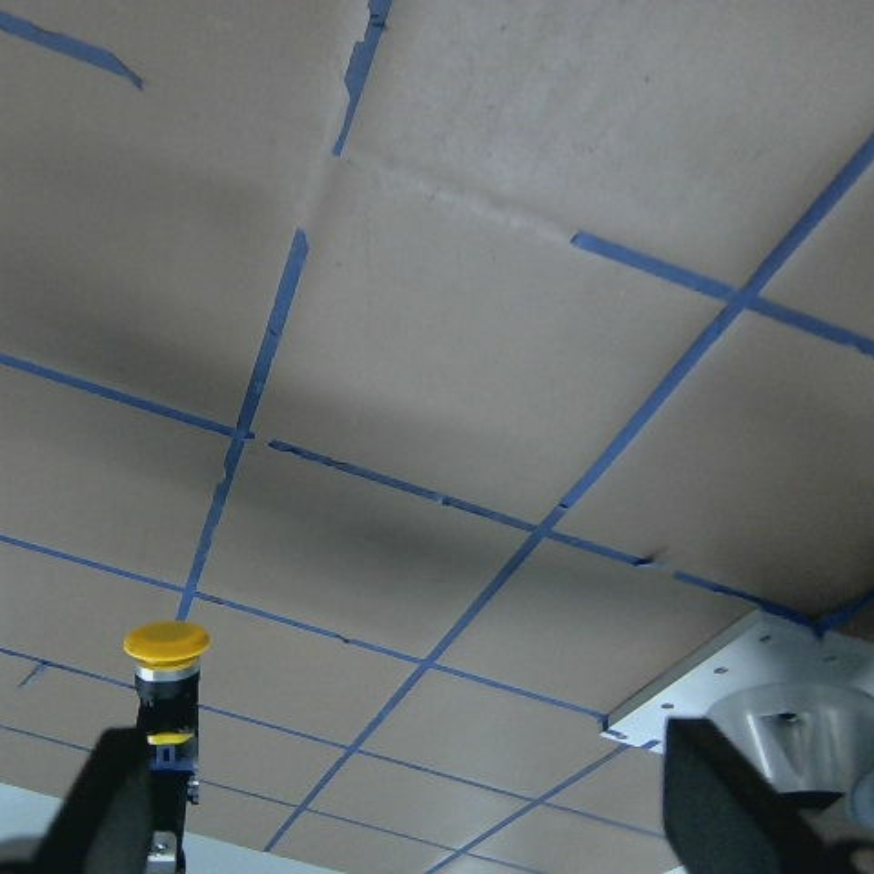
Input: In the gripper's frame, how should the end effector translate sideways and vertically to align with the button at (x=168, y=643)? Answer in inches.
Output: Left: 4.3 in, down: 3.7 in
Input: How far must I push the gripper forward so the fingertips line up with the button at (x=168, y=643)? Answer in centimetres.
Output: 31.2 cm
